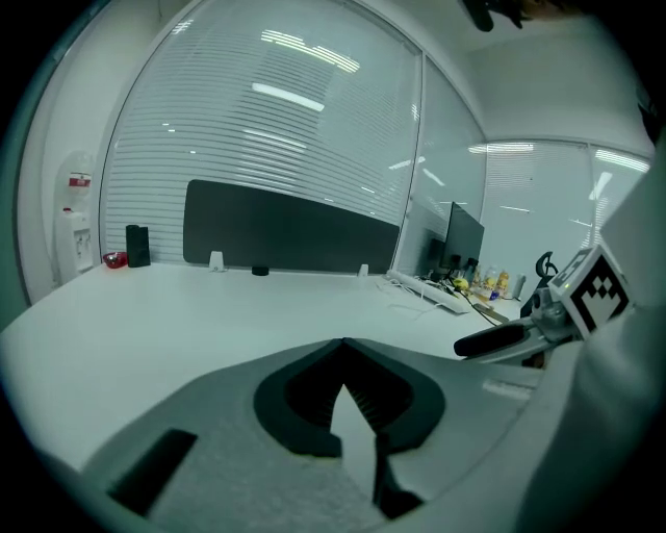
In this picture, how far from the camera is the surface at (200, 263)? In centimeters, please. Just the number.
37.8
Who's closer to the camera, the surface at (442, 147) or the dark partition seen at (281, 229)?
dark partition seen at (281, 229)
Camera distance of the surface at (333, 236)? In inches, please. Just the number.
21.5
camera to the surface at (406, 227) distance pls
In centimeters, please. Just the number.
74.3
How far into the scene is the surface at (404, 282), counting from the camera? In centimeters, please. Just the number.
60.7
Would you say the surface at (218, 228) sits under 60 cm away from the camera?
Yes.
